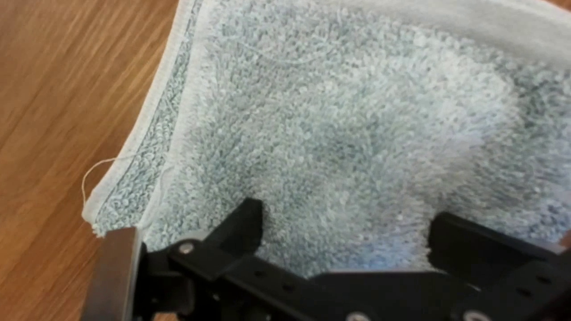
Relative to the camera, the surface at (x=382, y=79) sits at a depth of 13.6cm.
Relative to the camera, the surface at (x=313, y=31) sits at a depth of 13.9cm.
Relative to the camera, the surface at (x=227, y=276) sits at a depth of 8.7cm.
